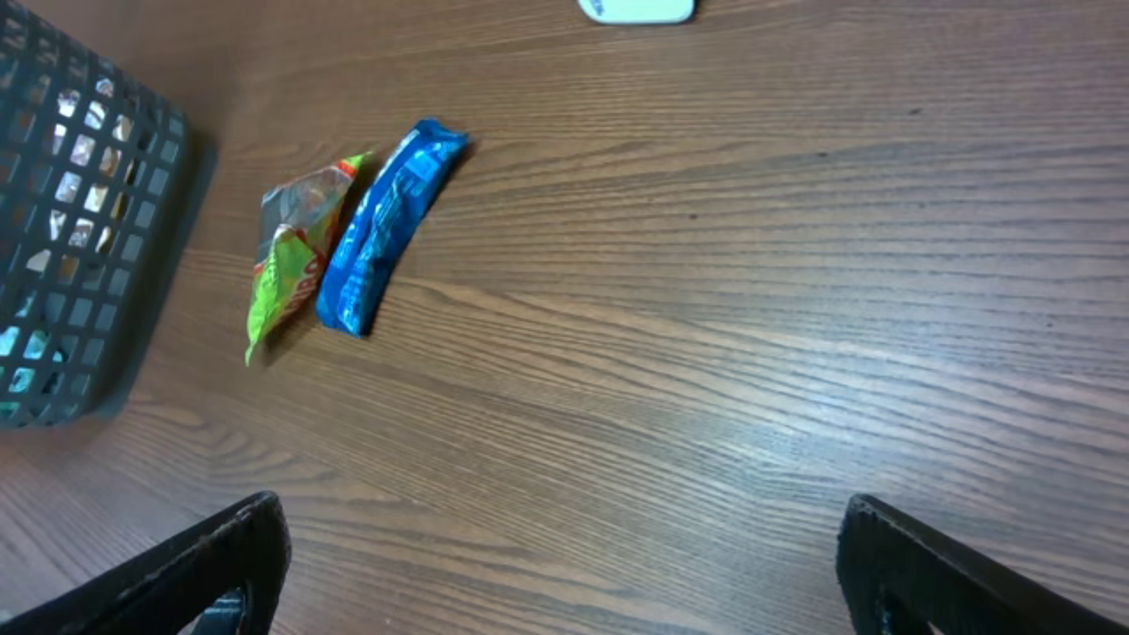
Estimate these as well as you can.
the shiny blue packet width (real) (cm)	5
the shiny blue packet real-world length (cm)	19
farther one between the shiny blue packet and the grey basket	grey basket
